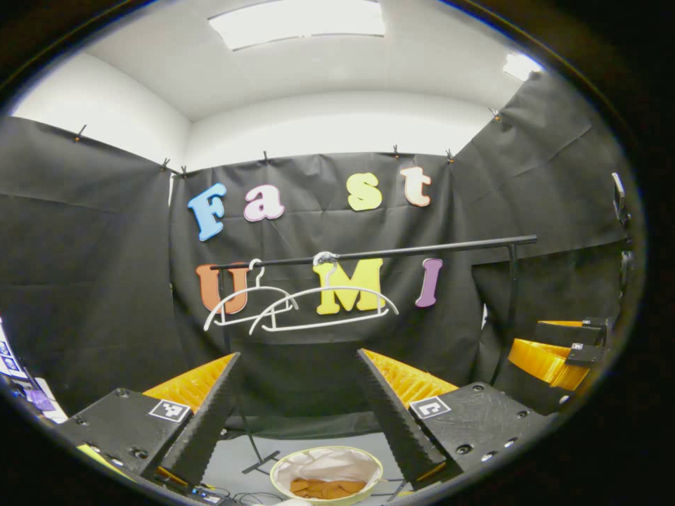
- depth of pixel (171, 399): 6.7 cm
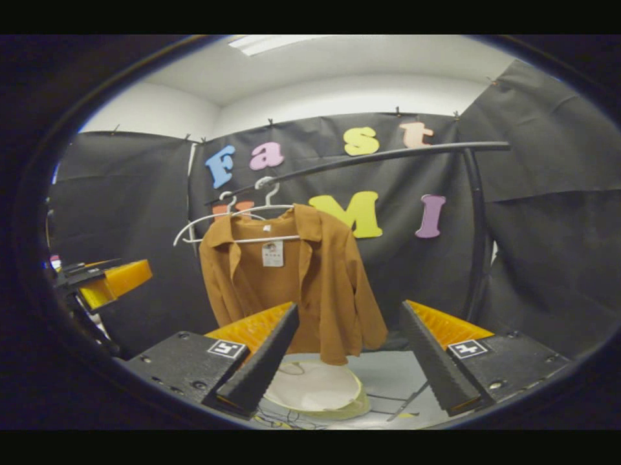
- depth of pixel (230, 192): 57.8 cm
